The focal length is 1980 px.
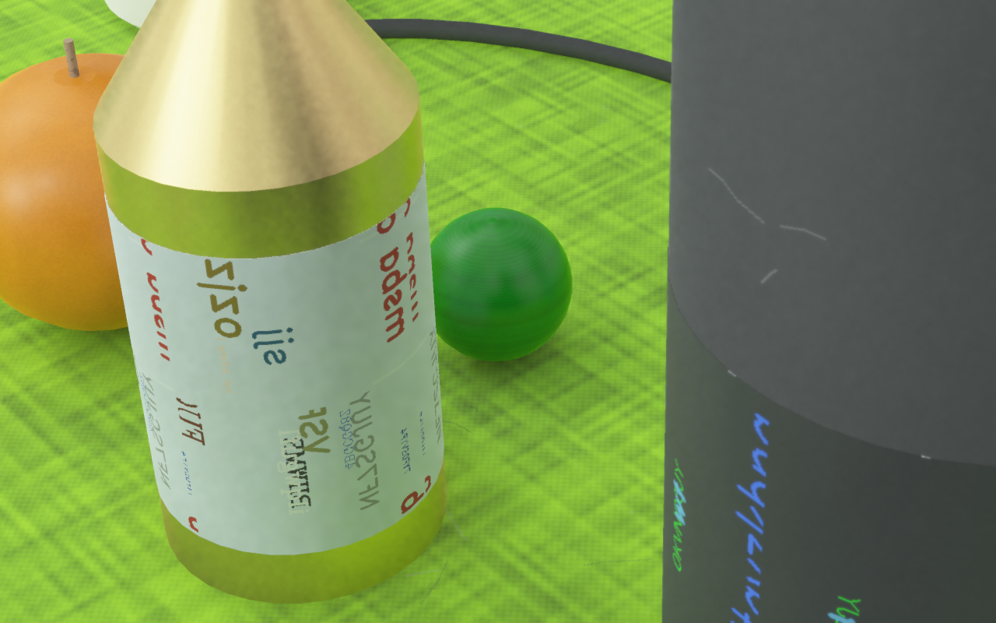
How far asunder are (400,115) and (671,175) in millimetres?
143

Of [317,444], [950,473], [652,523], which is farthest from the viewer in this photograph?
[652,523]

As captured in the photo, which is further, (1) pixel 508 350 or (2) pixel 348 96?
(1) pixel 508 350

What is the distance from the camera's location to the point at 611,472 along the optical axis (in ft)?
1.577

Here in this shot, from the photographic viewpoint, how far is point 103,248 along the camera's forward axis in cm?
49.5

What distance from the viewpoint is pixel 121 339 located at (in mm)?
533

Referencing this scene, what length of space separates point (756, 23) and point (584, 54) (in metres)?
0.422

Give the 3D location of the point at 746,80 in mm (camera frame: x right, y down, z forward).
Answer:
(29, -27, 232)

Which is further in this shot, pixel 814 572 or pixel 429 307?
pixel 429 307

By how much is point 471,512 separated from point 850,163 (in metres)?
0.258

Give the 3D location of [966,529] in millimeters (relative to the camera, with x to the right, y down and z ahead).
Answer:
(59, 27, 247)

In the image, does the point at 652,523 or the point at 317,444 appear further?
the point at 652,523

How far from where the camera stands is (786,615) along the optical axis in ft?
0.888

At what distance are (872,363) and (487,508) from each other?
0.242 meters

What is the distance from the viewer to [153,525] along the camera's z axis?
1.546ft

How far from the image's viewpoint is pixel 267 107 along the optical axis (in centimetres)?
38.3

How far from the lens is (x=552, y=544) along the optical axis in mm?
461

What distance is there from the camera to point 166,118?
1.269 feet

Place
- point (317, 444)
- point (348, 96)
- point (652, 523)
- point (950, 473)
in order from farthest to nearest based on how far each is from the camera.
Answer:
point (652, 523)
point (317, 444)
point (348, 96)
point (950, 473)

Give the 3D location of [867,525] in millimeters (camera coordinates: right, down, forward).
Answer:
(47, 27, 253)

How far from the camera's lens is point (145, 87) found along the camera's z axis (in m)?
0.390

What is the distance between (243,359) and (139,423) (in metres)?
0.105
